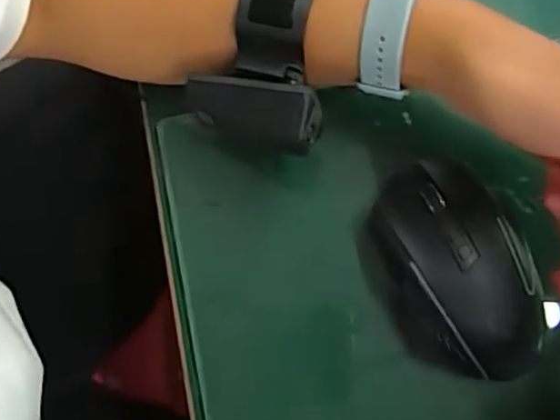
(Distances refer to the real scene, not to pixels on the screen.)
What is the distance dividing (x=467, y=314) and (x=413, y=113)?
0.408 ft

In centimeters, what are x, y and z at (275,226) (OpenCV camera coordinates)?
(-0.3, 1.4, 54.7)

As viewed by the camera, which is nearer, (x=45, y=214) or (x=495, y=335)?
(x=495, y=335)

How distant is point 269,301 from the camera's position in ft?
1.73

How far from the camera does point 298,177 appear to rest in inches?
15.44

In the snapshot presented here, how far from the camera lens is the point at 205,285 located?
529 mm

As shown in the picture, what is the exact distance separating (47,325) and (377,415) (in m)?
0.26

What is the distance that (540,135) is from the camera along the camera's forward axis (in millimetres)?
253

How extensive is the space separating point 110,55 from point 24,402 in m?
0.20

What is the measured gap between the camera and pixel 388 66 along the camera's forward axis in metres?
0.30

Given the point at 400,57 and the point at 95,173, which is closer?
the point at 400,57

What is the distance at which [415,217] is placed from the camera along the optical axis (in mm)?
321

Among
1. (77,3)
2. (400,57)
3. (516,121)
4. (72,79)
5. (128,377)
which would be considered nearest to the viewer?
(516,121)

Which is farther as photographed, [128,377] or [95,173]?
[128,377]

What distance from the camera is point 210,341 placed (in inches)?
20.03

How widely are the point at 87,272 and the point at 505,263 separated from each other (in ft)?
1.11

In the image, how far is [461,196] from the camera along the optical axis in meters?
0.32

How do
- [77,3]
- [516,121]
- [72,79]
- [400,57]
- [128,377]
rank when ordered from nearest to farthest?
[516,121], [400,57], [77,3], [72,79], [128,377]

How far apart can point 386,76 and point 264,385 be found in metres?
0.28

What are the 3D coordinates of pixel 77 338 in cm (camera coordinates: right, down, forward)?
(-15.7, 10.0, 49.9)

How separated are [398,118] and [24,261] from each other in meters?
0.32

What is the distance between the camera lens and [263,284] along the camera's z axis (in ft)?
1.75

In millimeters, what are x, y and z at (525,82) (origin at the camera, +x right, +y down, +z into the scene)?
(102, -53, 251)
